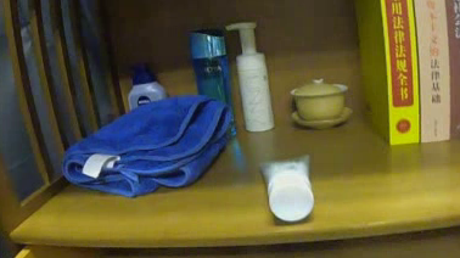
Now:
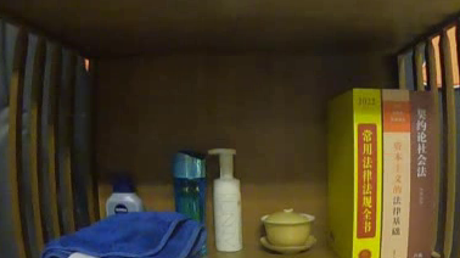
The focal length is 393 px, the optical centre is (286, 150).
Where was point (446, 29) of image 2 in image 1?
out of view
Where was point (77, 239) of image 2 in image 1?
[95, 139]
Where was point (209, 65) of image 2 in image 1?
out of view
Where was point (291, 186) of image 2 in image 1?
[319, 55]
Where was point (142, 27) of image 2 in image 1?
out of view
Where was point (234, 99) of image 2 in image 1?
out of view
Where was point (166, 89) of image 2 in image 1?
out of view
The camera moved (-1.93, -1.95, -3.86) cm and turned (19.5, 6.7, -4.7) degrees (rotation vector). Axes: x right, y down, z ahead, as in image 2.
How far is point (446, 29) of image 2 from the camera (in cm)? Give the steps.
Match in image 1: out of view, so can't triangulate
Estimated depth ≈ 46.2 cm
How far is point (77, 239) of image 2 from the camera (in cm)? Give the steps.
Match in image 1: (95, 139)
Lens distortion: too large to triangulate
Estimated depth ≈ 41.8 cm
